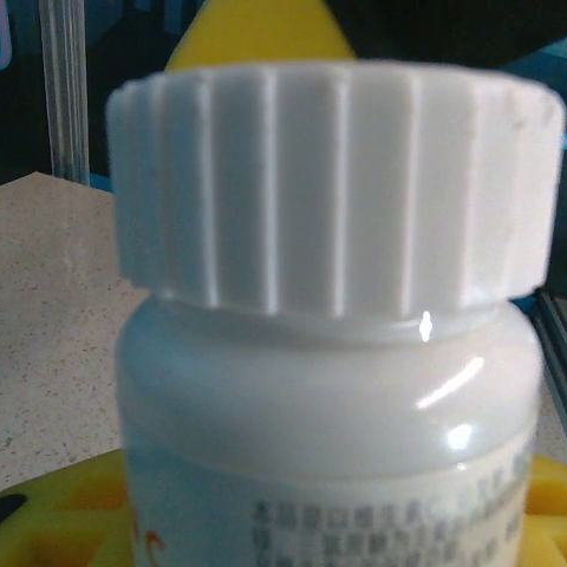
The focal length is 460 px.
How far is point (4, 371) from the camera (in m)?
0.35
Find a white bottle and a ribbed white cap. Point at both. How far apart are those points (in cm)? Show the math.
White bottle: at (334, 225), depth ≈ 4.7 cm
Ribbed white cap: at (384, 191), depth ≈ 4.6 cm
Gap in the image plane ≈ 0.6 cm
Depth gap = 4.7 - 4.6 = 0.1 cm
Straight-line distance = √(gap in the image plane² + depth gap²) = √(0.6² + 0.1²) = 0.6 cm
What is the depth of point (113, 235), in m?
0.55
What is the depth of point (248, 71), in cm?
4.4
